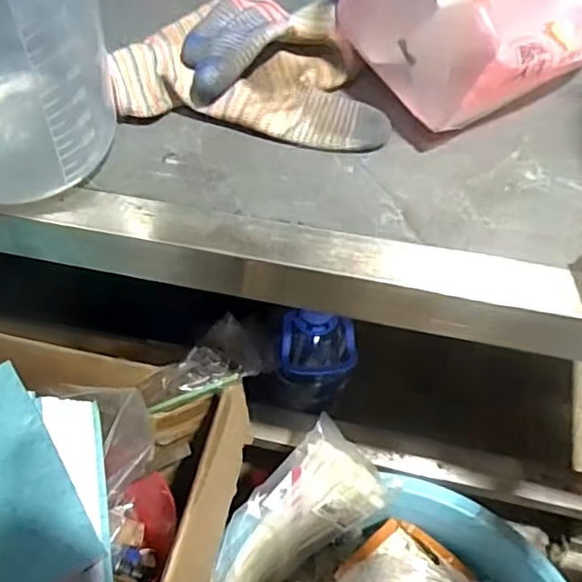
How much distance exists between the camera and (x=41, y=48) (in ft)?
0.787

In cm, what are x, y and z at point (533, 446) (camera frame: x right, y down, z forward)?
(27.4, 18.5, 73.5)

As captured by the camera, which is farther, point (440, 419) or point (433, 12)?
point (440, 419)

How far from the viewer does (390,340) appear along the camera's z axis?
0.715m

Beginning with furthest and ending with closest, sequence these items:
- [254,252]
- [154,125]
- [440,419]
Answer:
[440,419] > [154,125] > [254,252]

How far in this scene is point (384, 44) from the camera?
33.2cm

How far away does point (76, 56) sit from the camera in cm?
26.0

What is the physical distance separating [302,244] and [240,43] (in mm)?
111

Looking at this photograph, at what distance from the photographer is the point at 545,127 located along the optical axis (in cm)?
35.9

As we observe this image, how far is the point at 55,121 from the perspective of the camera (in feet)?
0.863

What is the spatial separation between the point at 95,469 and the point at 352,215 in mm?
251

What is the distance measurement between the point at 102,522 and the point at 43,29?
0.995 feet

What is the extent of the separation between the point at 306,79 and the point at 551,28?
0.381 feet

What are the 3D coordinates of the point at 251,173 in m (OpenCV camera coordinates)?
(-0.023, -0.059, 0.326)

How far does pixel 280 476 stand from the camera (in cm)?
52.0

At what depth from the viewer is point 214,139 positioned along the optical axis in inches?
13.10

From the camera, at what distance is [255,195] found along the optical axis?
0.320 m

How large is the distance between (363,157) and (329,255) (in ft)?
0.210

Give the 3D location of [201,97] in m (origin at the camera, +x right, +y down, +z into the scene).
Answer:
(-0.050, -0.100, 0.333)

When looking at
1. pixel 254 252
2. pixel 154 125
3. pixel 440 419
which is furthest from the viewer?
pixel 440 419

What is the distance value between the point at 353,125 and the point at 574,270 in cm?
12.9

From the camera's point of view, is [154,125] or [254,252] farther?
[154,125]
